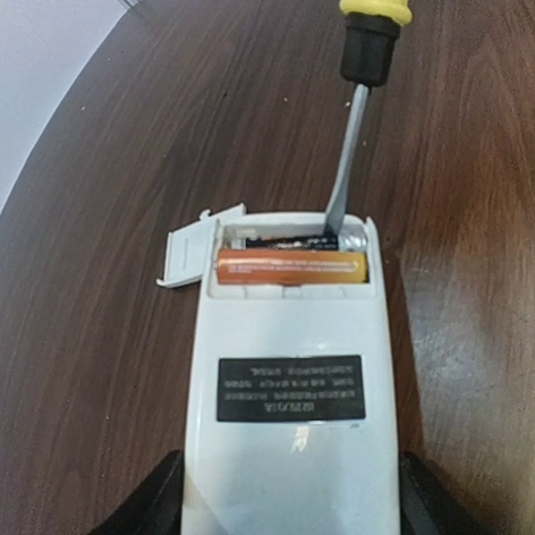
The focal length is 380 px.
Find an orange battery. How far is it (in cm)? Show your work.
Pixel: (288, 268)
Endpoints: (217, 266), (365, 269)
Apparent span = sqrt((365 - 217)^2 + (269 - 266)^2) = 148 px
True span: about 4.3 cm
Depth = focal length * true span / apparent span = 380 * 4.3 / 148 = 11.0 cm
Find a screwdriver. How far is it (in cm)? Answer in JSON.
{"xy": [375, 14], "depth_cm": 7.8}
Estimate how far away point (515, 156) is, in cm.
12.2
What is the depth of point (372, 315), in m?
0.101
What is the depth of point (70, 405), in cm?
19.9
